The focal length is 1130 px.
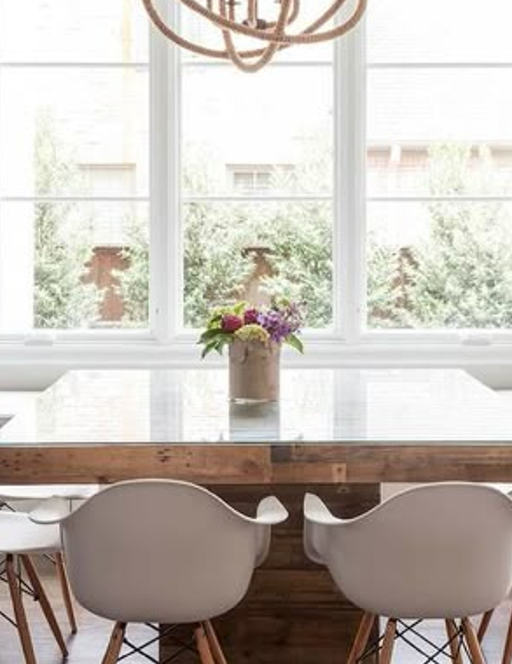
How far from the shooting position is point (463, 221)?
17.5 feet

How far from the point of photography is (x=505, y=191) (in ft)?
17.5

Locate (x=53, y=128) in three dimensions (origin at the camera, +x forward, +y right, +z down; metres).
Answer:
(5.32, -0.96, -0.96)

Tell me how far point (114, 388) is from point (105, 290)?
1586 mm

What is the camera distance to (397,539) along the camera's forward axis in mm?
2582

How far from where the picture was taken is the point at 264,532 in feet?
9.81

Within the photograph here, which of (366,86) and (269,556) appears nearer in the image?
(269,556)

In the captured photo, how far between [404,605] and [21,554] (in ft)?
3.79

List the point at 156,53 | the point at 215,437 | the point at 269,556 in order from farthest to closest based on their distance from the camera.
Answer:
1. the point at 156,53
2. the point at 269,556
3. the point at 215,437

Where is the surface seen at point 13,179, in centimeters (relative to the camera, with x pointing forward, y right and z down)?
(533, -115, -72)

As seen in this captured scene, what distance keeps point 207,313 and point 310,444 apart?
8.68 feet

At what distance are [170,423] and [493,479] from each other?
875mm

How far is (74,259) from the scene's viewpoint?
536cm

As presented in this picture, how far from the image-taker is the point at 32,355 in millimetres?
5282

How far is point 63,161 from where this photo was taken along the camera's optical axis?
5331mm

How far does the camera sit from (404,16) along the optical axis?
207 inches

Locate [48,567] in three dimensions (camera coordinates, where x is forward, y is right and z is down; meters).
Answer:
(4.64, -0.85, 0.96)

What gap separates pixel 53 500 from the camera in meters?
2.95

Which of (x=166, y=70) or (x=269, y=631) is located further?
(x=166, y=70)

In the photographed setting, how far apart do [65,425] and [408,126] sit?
284 centimetres

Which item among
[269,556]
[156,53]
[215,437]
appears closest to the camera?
[215,437]

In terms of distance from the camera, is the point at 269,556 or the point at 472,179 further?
the point at 472,179

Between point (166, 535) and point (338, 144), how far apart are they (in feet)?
10.2
